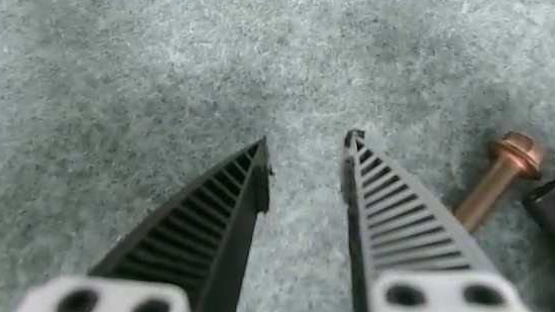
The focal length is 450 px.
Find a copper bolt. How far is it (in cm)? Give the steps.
Location: (517, 152)
Endpoints: (463, 202), (535, 143)
Size in pixels = √((535 - 463)² + (202 - 143)²) = 93 px
Actual size ≈ 3.3 cm
Depth = focal length × actual size / size in pixels = 450 × 3.3 / 93 = 16.0 cm
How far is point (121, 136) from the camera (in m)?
0.18
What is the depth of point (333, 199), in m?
0.17
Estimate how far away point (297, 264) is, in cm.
16.3
